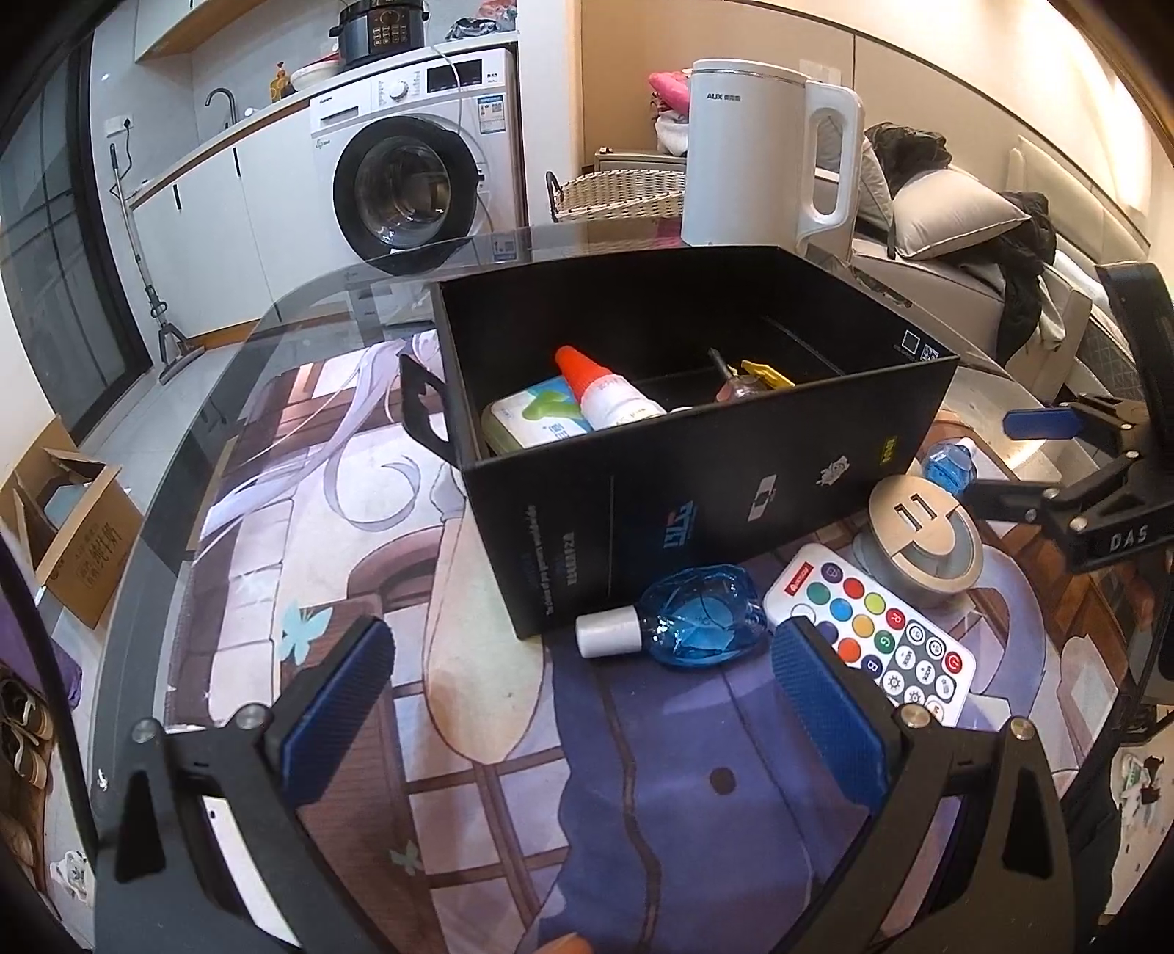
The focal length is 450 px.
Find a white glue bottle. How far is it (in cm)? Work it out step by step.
Position in the image: (609, 402)
Opposite edges: (583, 416), (616, 374)
Span in pixels = √((616 − 583)² + (416 − 374)²) = 53 px
Actual span ≈ 2.0 cm
Distance from the camera = focal length × actual span ÷ span in pixels = 450 × 2.0 ÷ 53 = 17.0 cm
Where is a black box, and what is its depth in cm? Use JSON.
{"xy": [588, 518], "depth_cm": 10.5}
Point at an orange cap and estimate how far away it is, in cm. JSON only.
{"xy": [580, 372], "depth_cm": 17.4}
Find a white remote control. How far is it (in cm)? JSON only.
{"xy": [878, 634], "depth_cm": 12.2}
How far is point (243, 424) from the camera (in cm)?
23.2
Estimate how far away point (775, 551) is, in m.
0.157
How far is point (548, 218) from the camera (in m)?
1.102
